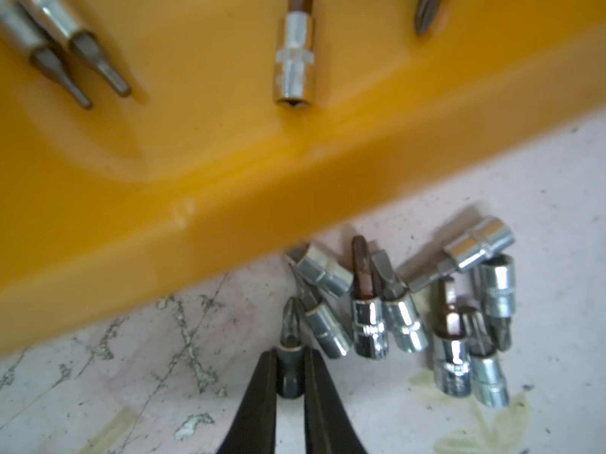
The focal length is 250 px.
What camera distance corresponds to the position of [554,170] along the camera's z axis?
8.9cm

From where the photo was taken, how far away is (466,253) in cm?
8.4

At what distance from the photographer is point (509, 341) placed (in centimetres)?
9.3

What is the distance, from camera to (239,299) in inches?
3.63

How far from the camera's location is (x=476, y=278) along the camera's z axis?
0.09m

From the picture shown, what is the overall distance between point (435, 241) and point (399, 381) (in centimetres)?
5.3

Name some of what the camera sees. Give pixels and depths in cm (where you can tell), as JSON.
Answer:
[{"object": "desk", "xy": [128, 372], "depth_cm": 9.6}, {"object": "yellow storage box", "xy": [207, 188]}]

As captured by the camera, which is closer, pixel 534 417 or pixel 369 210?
pixel 369 210

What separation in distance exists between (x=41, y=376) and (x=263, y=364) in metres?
0.09

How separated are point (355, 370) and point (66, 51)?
0.14m

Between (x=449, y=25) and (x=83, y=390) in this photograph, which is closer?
(x=449, y=25)

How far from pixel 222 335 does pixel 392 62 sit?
10.3 centimetres

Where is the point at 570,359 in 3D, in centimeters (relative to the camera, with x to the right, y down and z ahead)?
(10.1, 4.7, 10.4)

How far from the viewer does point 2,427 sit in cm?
9.9

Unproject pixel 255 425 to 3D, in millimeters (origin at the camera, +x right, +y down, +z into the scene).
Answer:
(-12, 45, 63)

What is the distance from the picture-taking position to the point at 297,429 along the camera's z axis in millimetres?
104

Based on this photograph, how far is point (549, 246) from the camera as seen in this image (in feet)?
0.31
